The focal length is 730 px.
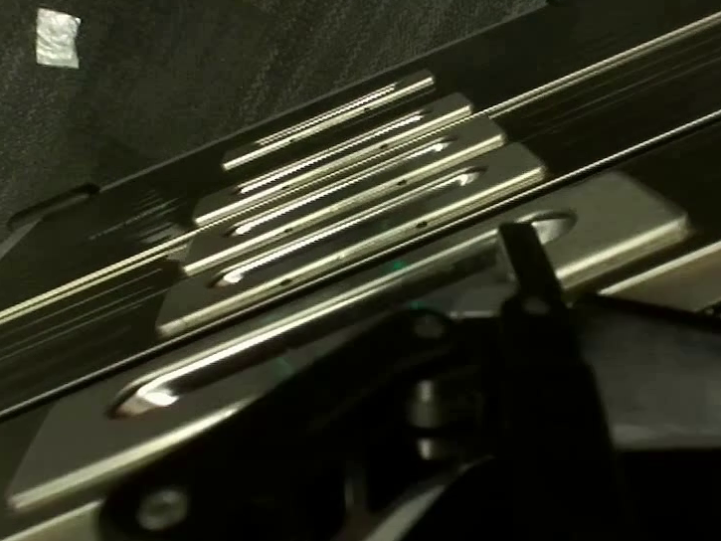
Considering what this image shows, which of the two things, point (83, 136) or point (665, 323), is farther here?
point (83, 136)

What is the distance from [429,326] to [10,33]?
0.970 metres

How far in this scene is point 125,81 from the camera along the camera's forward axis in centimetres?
95.1

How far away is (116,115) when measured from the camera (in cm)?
96.3

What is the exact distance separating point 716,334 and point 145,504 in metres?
0.081

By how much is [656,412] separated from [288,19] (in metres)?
0.904

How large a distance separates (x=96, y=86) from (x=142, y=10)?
112 mm

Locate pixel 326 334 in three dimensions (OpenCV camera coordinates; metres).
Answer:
(-0.007, 0.014, 0.167)

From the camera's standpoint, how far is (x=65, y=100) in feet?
3.141

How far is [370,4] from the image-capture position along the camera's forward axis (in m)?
0.925

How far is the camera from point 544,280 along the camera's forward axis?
0.131 m

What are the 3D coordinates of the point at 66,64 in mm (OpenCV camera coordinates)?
(-365, -258, 944)

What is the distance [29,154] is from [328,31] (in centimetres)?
41.6

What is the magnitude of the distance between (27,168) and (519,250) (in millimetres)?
962

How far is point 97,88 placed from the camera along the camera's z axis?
3.128 feet

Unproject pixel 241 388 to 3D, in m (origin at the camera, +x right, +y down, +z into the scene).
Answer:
(-0.025, 0.025, 0.159)

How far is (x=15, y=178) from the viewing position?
3.233 feet

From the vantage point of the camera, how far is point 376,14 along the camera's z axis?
92.8 centimetres

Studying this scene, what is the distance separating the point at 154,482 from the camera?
0.087 m
